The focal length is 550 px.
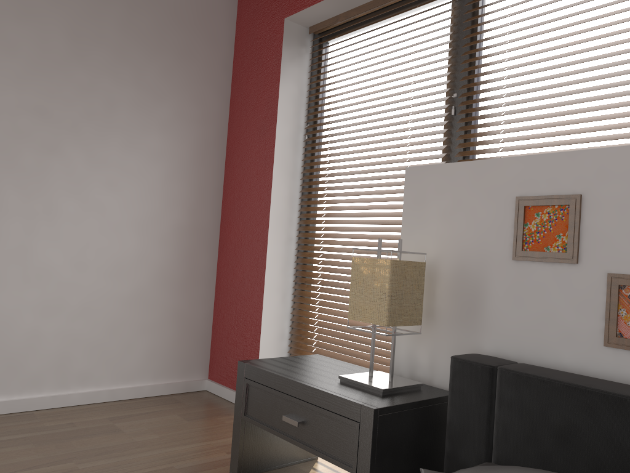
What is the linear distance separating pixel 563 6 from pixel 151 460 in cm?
229

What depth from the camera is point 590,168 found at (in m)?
1.56

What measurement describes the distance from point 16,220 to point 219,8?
1.67 m

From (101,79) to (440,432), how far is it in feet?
7.65

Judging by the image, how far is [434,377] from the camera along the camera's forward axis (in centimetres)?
191

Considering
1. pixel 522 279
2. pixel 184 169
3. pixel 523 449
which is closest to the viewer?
pixel 523 449

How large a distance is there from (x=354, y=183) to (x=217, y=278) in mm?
1053

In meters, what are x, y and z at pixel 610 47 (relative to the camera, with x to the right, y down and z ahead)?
(1.01, -0.65, 1.88)

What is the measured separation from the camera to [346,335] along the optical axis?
2.66m

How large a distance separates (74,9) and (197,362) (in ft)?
6.54

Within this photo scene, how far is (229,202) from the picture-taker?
322 cm

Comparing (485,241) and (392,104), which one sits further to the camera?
(392,104)

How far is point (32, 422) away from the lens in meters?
2.46

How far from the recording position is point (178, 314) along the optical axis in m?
3.12

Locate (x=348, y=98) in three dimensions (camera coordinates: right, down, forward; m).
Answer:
(0.17, -0.70, 2.77)

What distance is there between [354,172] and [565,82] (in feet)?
3.48

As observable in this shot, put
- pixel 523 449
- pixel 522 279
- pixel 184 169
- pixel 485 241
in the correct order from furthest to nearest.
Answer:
pixel 184 169, pixel 485 241, pixel 522 279, pixel 523 449

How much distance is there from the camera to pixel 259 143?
9.94ft

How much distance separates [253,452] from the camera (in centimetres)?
205

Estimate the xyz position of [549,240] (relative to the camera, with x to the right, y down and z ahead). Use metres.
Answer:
(0.70, 0.01, 1.64)

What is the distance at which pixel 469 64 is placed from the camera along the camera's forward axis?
2277 mm

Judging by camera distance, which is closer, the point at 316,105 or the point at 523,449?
the point at 523,449
